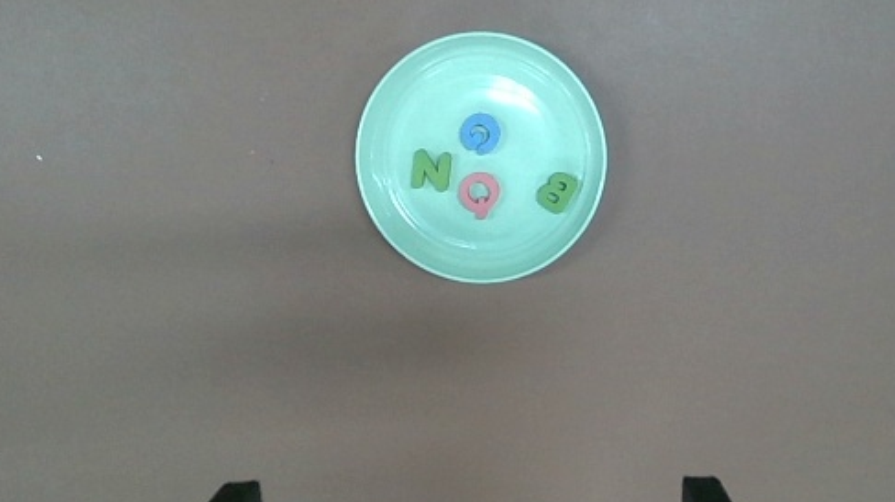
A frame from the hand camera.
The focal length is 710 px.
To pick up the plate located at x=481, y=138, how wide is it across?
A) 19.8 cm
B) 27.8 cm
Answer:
A
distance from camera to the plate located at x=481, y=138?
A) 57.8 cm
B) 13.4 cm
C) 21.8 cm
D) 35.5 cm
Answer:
A
